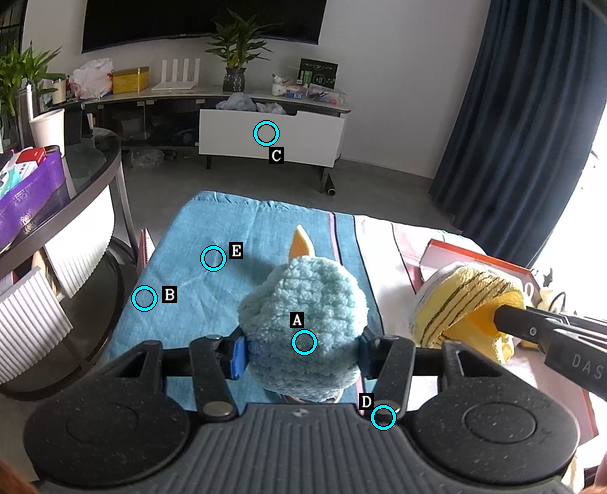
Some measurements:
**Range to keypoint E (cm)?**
35.0 centimeters

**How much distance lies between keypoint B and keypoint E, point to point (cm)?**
10.4 centimeters

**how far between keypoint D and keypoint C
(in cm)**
116.3 centimeters

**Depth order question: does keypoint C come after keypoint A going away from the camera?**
yes

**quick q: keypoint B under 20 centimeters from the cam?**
no

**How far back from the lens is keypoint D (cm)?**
5.8 centimeters

